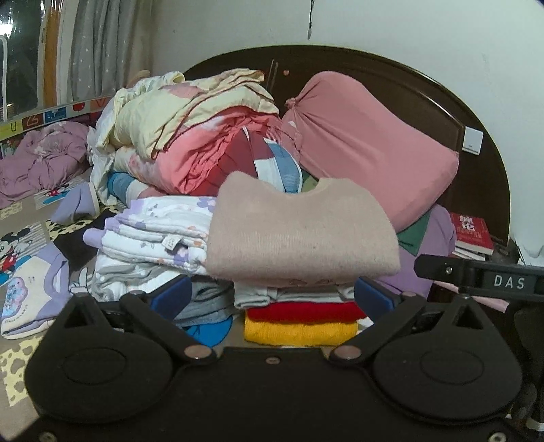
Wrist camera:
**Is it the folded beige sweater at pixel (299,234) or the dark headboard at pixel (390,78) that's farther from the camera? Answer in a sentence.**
The dark headboard is farther.

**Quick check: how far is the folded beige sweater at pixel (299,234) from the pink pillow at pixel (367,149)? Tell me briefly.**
Roughly 0.464 meters.

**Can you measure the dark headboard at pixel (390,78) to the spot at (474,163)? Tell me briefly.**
Somewhere around 0.397 meters.

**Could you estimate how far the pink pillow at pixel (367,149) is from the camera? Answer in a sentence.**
I'd estimate 0.638 meters.

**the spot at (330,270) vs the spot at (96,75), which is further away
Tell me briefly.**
Farther: the spot at (96,75)

